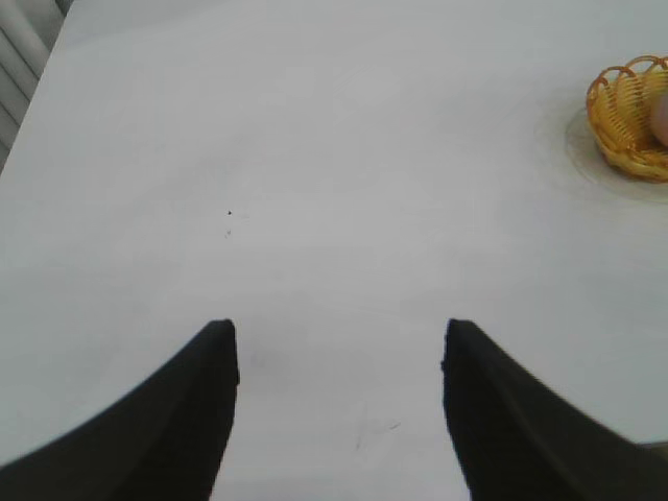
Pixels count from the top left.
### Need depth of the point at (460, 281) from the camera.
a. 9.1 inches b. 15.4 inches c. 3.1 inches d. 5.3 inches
b. 15.4 inches

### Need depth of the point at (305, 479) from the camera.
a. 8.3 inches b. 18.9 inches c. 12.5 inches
c. 12.5 inches

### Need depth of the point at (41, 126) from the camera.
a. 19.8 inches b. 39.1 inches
a. 19.8 inches

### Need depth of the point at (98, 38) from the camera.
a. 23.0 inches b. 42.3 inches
a. 23.0 inches

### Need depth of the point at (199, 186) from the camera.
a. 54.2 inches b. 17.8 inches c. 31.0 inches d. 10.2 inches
b. 17.8 inches

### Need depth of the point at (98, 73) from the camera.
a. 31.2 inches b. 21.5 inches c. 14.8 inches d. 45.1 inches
b. 21.5 inches

